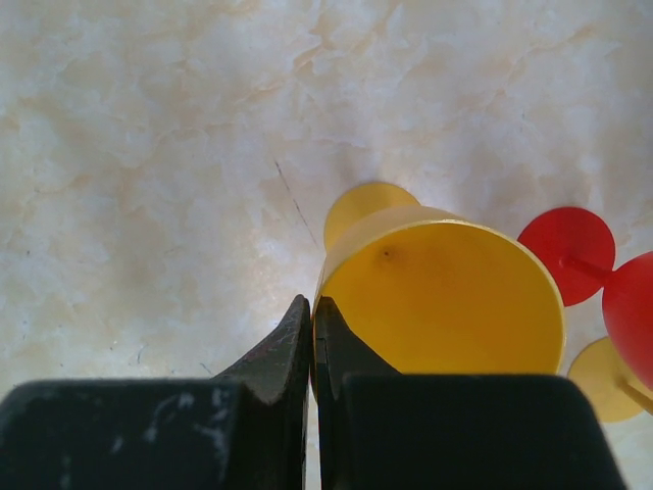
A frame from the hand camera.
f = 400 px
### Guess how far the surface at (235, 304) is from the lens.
30 centimeters

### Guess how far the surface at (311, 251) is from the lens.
29 centimeters

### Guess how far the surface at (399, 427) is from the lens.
3 centimeters

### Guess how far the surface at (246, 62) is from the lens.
26 centimeters

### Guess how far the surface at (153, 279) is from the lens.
29 centimeters

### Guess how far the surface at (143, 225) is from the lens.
28 centimeters

